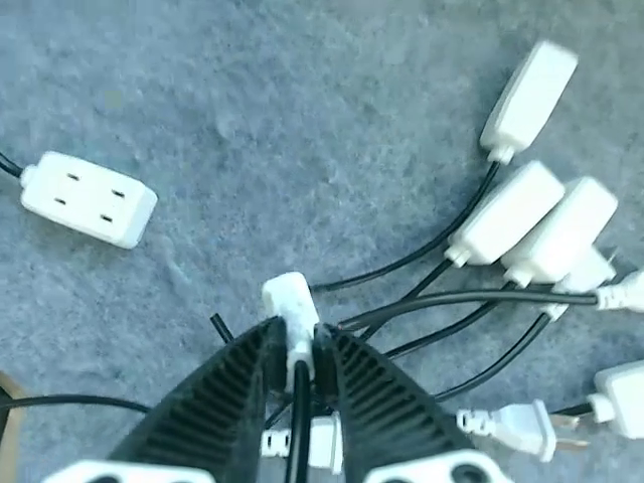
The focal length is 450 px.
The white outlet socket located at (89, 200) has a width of 0.030 metres.
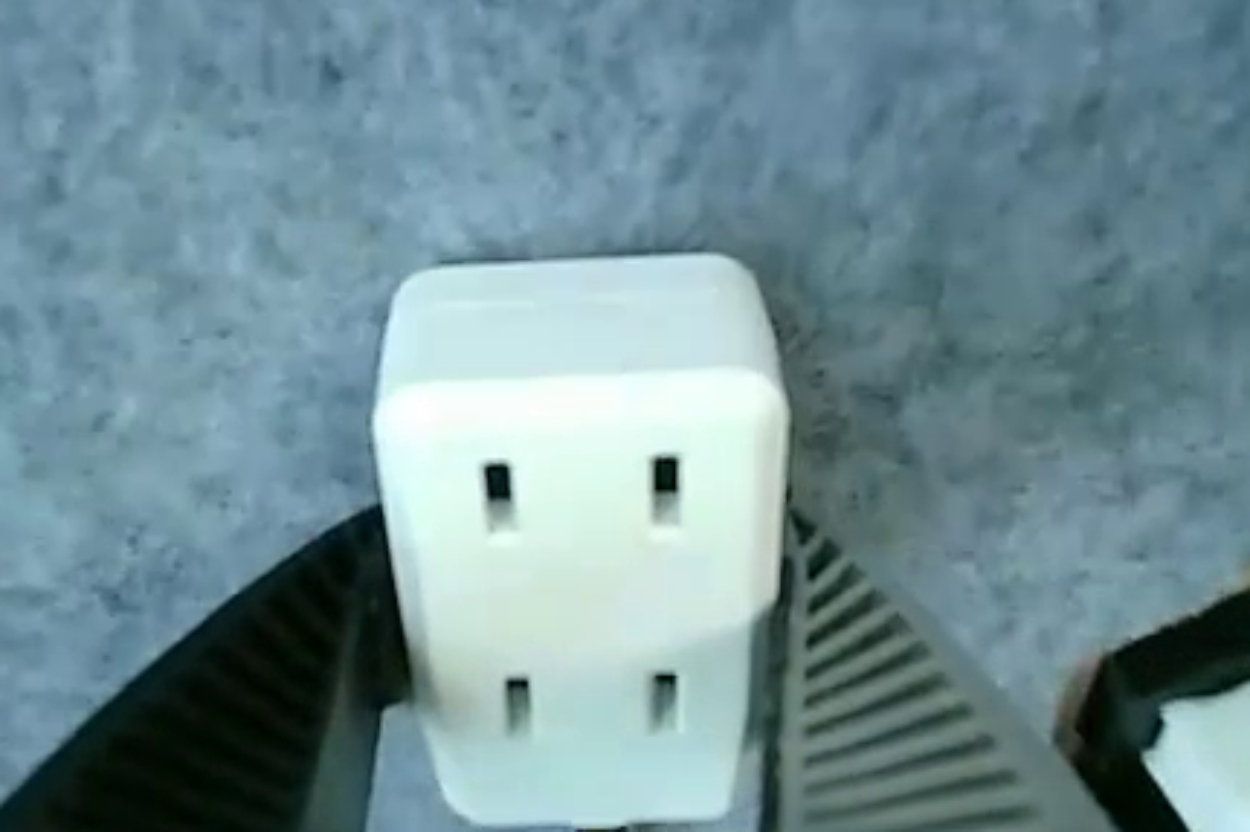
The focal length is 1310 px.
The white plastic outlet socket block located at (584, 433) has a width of 0.031 metres.
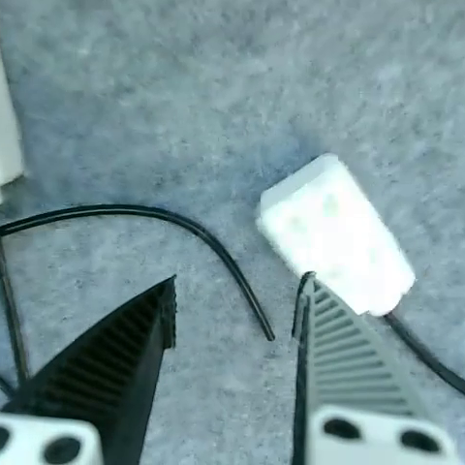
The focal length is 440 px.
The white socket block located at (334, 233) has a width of 0.031 metres.
